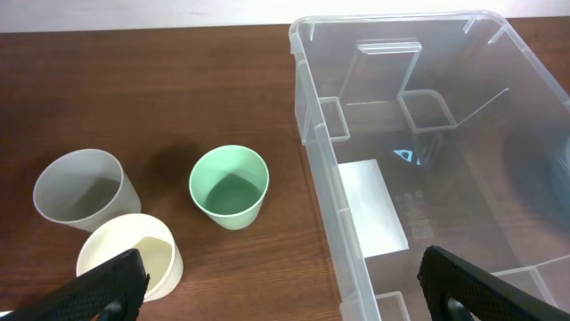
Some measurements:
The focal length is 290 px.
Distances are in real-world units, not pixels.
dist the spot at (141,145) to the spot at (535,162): 49.7 centimetres
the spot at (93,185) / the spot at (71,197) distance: 2.3 centimetres
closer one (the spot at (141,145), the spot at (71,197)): The spot at (71,197)
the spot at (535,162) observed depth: 33.8 centimetres
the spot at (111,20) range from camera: 49.0 centimetres
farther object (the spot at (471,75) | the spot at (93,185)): The spot at (471,75)
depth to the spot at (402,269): 33.7 centimetres
